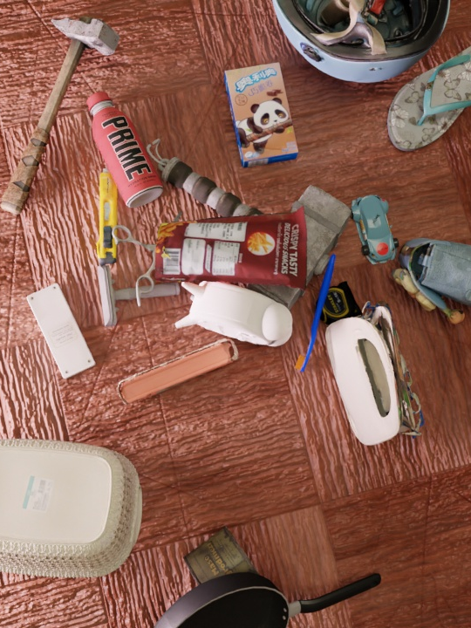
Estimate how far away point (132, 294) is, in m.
1.160
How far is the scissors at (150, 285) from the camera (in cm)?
118.4
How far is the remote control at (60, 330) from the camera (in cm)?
118.1
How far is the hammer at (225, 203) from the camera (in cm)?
119.6
